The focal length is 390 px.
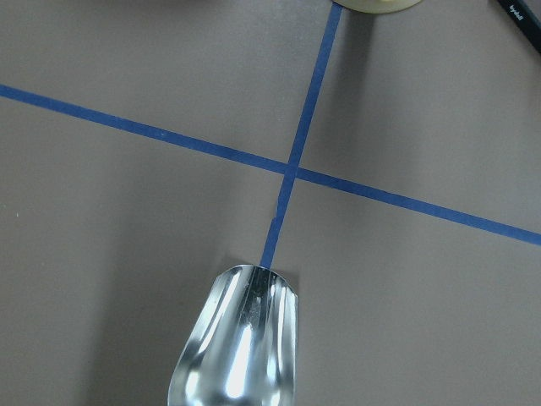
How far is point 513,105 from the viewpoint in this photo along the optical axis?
0.353m

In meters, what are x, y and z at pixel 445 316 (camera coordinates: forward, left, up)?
(0.345, -0.153, -0.102)

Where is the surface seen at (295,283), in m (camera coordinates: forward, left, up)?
(0.342, -0.021, -0.072)

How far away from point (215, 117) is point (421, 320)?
0.835ft

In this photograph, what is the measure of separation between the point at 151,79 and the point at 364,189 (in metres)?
0.212

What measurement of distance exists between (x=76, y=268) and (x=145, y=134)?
0.130 metres

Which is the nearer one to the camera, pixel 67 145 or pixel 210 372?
pixel 210 372

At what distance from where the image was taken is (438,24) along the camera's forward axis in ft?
1.160

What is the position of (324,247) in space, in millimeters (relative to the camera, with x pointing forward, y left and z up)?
(344, -46, -40)

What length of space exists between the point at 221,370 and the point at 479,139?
0.297 meters

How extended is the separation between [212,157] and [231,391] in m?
0.192

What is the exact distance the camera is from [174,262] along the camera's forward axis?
340 millimetres

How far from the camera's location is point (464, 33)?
1.162 ft

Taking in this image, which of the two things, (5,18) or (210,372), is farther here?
(5,18)

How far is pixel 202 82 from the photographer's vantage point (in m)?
0.346

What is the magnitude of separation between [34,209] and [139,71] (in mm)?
151

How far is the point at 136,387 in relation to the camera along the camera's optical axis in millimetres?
336

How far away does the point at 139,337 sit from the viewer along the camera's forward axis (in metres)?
0.337

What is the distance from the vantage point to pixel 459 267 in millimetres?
346

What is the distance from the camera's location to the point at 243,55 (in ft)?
1.141
